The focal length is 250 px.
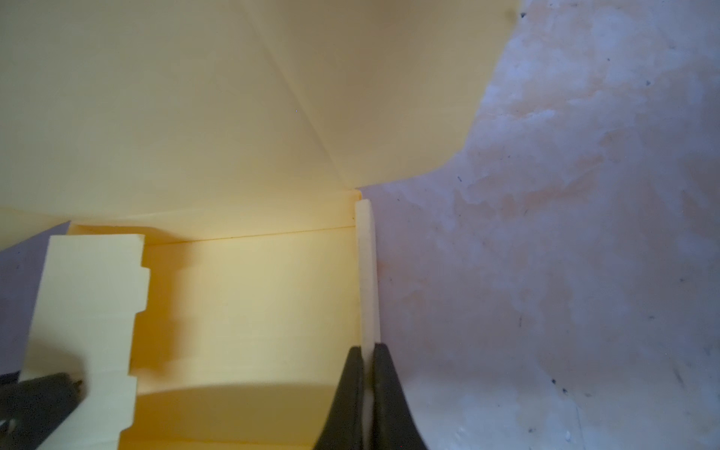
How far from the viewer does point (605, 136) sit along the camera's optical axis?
5.43 inches

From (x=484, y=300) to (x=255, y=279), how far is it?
0.396 feet

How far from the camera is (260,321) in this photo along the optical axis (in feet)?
0.43

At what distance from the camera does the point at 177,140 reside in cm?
6.1

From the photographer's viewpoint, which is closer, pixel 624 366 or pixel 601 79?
pixel 624 366

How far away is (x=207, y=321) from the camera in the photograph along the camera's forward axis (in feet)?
0.44

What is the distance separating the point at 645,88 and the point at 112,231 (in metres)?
0.30

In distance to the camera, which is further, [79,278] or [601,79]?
[601,79]

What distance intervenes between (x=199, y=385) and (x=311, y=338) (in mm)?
63

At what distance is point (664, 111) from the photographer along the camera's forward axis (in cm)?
13.7

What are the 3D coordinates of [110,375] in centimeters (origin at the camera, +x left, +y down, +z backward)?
(11.9, 6.8, -11.8)

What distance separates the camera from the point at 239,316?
0.13 m

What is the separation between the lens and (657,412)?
0.363 ft

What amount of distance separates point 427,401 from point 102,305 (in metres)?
0.16

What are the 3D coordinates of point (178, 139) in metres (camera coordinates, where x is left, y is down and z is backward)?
(0.046, -0.018, -0.062)

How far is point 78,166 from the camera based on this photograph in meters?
0.07

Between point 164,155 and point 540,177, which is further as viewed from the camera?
point 540,177

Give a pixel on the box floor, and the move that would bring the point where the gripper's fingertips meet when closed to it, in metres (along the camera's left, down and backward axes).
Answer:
(252, 303), offset (0.059, -0.008, -0.040)
